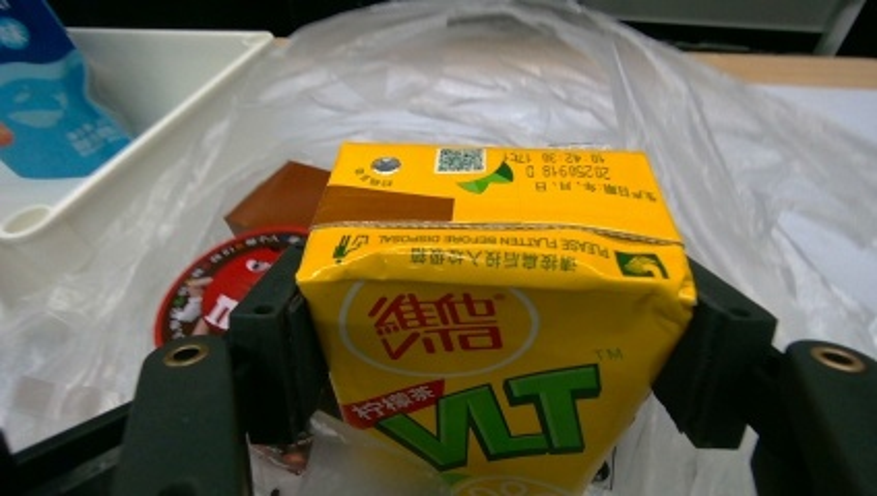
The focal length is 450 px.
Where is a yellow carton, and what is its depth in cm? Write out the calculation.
Position in the image: (497, 286)
Opposite edges: (314, 315), (686, 325)
Size in the image = sqrt((686 - 314)**2 + (325 - 315)**2) = 372 px
Physical size ~ 6.2 cm
Distance from the camera = focal length * physical size / size in the image = 450 * 6.2 / 372 = 7.5 cm
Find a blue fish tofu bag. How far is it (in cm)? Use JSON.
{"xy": [63, 137], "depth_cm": 31.1}
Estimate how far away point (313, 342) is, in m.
0.079
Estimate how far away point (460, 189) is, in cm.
8.4
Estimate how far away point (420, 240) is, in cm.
7.4
